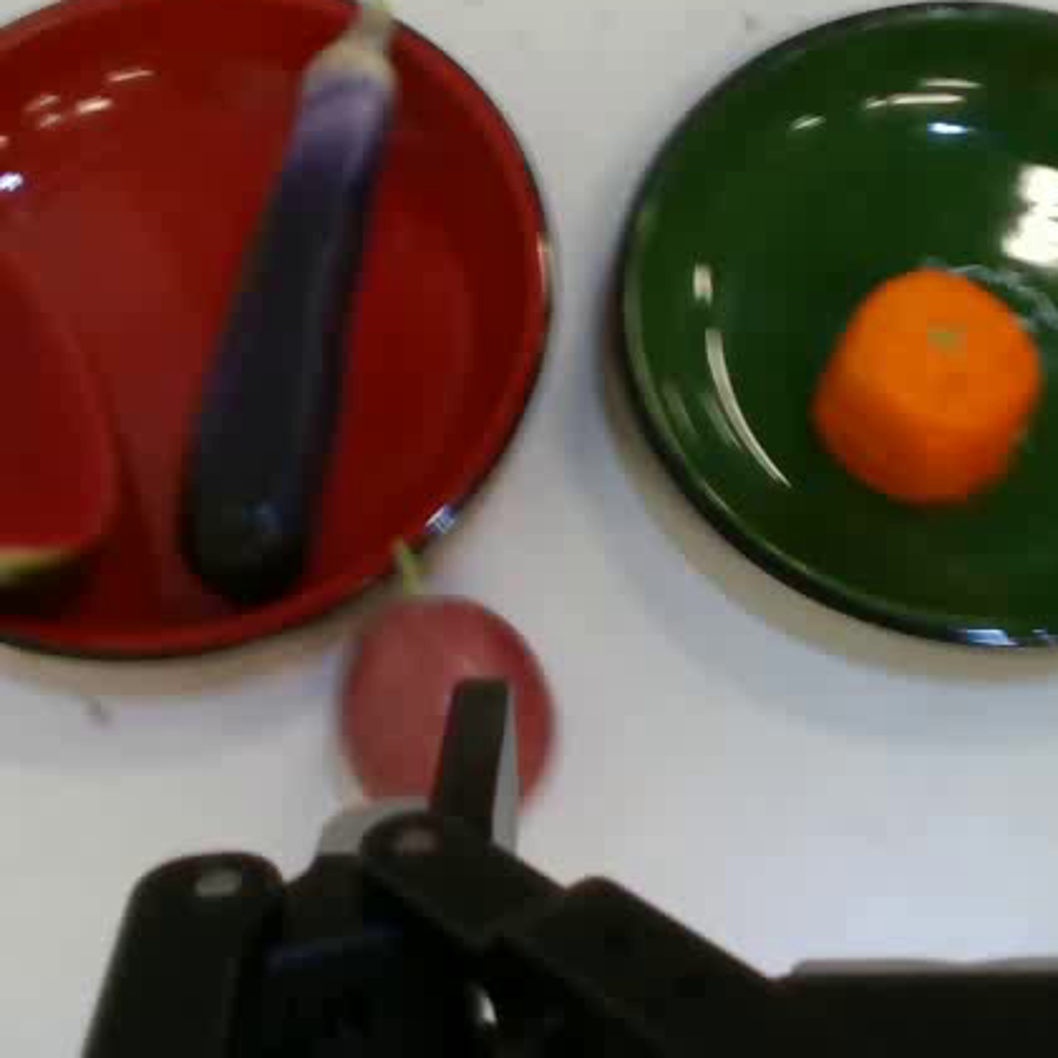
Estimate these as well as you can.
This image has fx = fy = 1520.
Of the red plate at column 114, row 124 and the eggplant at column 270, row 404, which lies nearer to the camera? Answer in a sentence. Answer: In this photo, of the red plate at column 114, row 124 and the eggplant at column 270, row 404, the one closer to the camera is the eggplant.
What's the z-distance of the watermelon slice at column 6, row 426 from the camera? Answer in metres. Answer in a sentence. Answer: The z-distance from the camera to the watermelon slice at column 6, row 426 is 0.442 m.
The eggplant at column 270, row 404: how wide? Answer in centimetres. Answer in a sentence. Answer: The eggplant at column 270, row 404 has a width of 3.5 cm.
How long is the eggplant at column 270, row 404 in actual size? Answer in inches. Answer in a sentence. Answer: The physical length of the eggplant at column 270, row 404 comes to roughly 7.8 in.
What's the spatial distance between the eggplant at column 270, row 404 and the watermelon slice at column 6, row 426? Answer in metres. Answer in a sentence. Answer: The vector from the eggplant at column 270, row 404 to the watermelon slice at column 6, row 426 has a length of 0.075 m.
